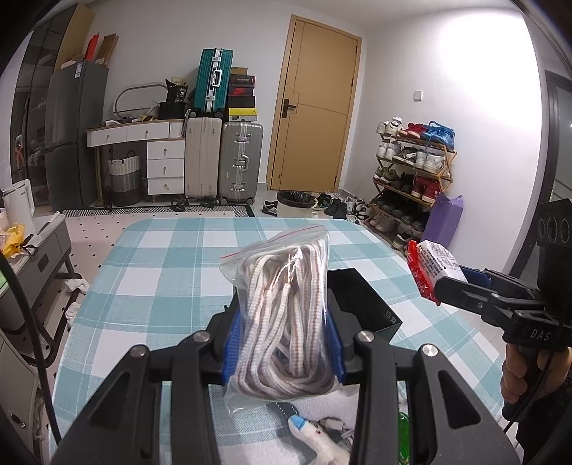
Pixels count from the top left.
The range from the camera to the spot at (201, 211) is 1.7 m.
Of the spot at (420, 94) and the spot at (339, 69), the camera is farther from the spot at (339, 69).
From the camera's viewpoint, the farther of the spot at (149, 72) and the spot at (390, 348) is the spot at (149, 72).
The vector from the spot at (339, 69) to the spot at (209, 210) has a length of 2.1 m.
